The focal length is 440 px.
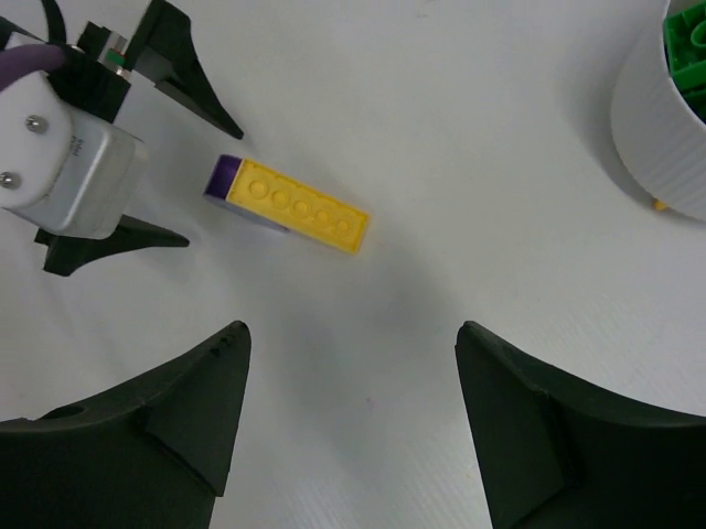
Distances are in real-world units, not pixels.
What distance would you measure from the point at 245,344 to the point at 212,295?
19.7 centimetres

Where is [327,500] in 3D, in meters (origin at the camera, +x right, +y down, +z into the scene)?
(-0.021, 0.156, 0.287)

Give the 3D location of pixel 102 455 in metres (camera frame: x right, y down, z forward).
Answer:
(-0.038, 0.028, 0.063)

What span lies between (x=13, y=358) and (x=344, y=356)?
27.6 cm

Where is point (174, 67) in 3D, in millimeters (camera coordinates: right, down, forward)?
(-93, -101, 217)

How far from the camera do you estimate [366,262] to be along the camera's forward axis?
31.4cm

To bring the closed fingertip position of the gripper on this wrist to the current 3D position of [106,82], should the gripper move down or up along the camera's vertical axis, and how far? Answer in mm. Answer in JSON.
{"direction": "up", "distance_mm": 104}

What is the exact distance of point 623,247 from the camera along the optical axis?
0.286 meters

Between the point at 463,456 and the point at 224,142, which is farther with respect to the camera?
the point at 224,142

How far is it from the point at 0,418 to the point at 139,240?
0.217 meters

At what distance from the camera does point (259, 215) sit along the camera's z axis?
0.958ft

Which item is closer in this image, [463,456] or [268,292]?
[463,456]

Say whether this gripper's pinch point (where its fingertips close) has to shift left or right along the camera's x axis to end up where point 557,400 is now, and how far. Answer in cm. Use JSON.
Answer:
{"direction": "right", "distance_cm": 4.0}

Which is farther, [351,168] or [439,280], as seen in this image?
[351,168]

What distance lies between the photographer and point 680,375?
26.6 centimetres

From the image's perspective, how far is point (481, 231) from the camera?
305mm

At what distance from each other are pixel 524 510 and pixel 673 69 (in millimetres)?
222

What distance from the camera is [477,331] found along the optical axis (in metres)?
0.134

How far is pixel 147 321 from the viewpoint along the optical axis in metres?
0.336

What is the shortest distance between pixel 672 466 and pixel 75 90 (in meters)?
0.235

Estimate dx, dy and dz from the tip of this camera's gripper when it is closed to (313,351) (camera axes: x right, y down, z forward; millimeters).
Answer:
(-30, 36, 160)

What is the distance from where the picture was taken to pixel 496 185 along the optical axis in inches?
12.17

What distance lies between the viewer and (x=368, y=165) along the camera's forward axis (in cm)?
32.9

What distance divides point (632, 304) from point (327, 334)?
20.4cm

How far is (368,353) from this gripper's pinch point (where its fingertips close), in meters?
0.157
